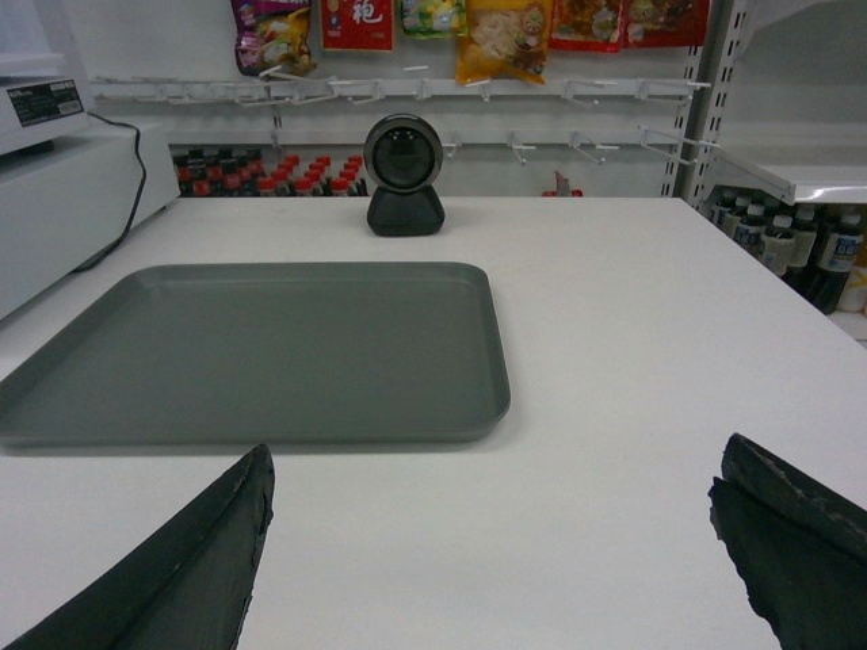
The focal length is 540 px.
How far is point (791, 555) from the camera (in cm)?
8.0
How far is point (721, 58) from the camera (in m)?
1.12
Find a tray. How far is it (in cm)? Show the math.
Position in the image: (347, 351)
Endpoints: (32, 355), (502, 351)
Span in pixels = √((502 - 32)² + (355 - 351)²) = 470 px
Actual span ≈ 34.9 cm
Distance from the camera = focal length · actual span / span in pixels = 540 · 34.9 / 470 = 40.1 cm
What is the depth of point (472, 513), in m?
0.29
